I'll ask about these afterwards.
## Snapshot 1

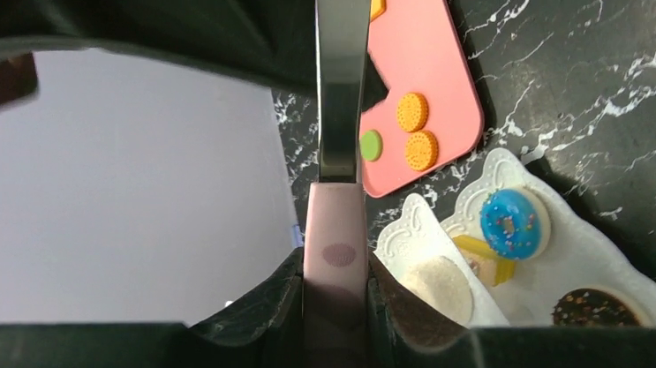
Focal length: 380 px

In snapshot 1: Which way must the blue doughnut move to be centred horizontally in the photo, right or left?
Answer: left
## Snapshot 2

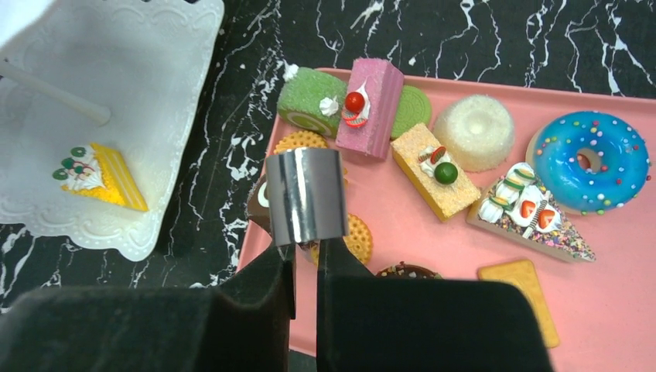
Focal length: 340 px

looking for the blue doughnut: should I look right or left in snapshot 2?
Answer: right
